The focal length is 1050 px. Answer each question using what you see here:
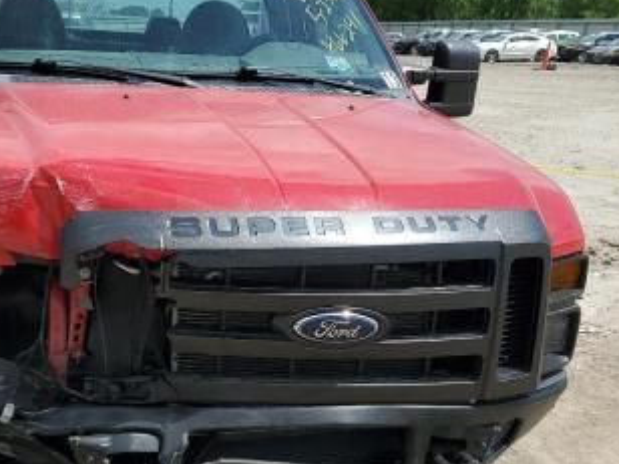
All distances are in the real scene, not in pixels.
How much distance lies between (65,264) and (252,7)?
6.83ft

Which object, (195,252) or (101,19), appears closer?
(195,252)

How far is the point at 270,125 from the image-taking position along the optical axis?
11.4 feet

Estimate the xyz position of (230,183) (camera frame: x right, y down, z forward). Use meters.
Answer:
(-0.22, -0.13, 2.92)

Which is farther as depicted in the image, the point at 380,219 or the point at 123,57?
the point at 123,57

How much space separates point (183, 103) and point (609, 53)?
4423cm

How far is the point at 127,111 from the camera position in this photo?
11.4 ft

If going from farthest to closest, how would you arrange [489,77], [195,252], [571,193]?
[489,77], [571,193], [195,252]

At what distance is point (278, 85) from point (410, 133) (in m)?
0.72

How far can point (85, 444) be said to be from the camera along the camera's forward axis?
9.25ft

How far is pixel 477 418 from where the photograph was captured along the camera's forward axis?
3.18m

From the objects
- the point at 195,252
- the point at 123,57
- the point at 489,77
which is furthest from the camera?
the point at 489,77

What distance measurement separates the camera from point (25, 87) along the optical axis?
3719 millimetres

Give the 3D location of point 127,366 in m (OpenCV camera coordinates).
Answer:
(-0.51, 0.38, 2.93)

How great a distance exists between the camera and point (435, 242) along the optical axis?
293 centimetres

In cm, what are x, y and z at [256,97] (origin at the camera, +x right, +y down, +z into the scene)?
(-20, -50, 388)

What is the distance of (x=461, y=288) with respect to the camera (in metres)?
3.02

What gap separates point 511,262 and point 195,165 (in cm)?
95

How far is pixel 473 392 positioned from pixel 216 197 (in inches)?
38.9

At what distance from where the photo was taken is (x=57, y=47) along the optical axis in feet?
13.5

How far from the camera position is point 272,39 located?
444 cm

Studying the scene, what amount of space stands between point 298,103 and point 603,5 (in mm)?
81295

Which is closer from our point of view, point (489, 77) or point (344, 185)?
point (344, 185)
